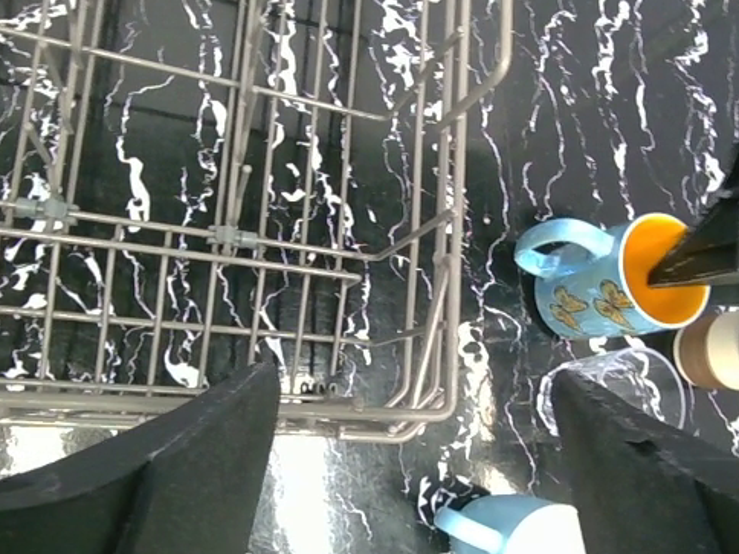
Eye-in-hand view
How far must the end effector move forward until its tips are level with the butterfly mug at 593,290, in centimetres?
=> 21.2cm or so.
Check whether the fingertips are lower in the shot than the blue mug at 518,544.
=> Nope.
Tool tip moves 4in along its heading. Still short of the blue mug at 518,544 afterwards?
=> nope
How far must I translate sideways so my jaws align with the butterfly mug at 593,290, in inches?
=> For the butterfly mug at 593,290: 5.0in to the right.
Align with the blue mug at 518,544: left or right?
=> Right, judging by the image.
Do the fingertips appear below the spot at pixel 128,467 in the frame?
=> Nope.
